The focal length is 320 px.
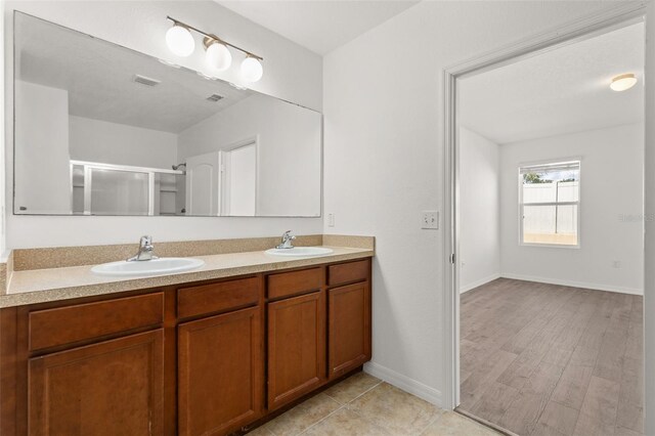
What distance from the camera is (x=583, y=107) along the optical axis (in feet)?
13.2

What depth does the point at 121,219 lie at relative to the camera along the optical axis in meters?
1.68

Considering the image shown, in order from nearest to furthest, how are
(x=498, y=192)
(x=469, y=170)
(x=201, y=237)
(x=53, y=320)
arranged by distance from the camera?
(x=53, y=320) < (x=201, y=237) < (x=469, y=170) < (x=498, y=192)

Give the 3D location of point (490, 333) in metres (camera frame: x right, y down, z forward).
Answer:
(1.57, 1.10, 3.10)

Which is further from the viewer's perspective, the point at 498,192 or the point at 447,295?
the point at 498,192

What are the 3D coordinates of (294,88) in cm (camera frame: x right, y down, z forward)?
(-25, -99, 247)

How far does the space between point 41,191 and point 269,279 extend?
3.66ft

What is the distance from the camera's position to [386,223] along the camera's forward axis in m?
2.20

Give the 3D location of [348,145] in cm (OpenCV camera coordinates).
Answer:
(16, -55, 245)

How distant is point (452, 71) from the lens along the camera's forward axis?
1.87 metres

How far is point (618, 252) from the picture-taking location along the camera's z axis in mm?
4828

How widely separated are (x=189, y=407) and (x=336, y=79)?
2.34m

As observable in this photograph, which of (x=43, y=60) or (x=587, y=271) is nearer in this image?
(x=43, y=60)

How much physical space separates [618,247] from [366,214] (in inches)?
189

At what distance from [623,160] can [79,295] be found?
21.2 feet

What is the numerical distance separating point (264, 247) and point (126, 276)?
1.11m

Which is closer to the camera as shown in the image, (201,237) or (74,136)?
(74,136)

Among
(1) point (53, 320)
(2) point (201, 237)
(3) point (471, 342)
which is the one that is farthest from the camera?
(3) point (471, 342)

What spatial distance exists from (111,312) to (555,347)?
10.7ft

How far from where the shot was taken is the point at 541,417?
1806 mm

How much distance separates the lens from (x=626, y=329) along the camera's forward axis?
322cm

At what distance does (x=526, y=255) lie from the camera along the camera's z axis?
18.6 ft

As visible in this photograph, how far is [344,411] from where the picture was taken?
1.84 m
